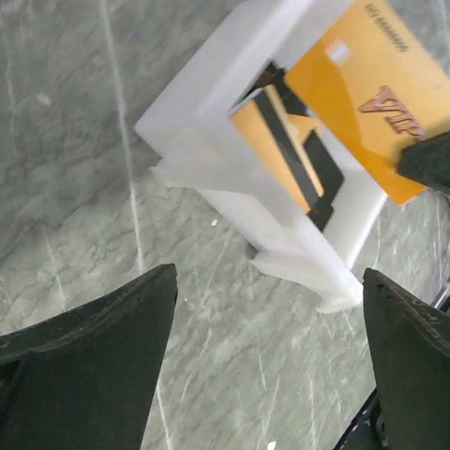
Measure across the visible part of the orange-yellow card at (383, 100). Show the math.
True size: about 5.2 cm
Endpoints: (340, 140), (430, 58)
Apparent size = sqrt((430 - 340)^2 + (140 - 58)^2) = 122 px
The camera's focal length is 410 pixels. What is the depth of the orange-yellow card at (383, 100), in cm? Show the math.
Depth = focal length * true size / apparent size = 410 * 5.2 / 122 = 17.5 cm
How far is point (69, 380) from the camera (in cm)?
7.5
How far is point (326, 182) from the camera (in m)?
0.30
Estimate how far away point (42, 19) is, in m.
0.17
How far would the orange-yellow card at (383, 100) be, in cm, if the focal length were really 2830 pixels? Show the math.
Depth = focal length * true size / apparent size = 2830 * 5.2 / 122 = 120.6 cm
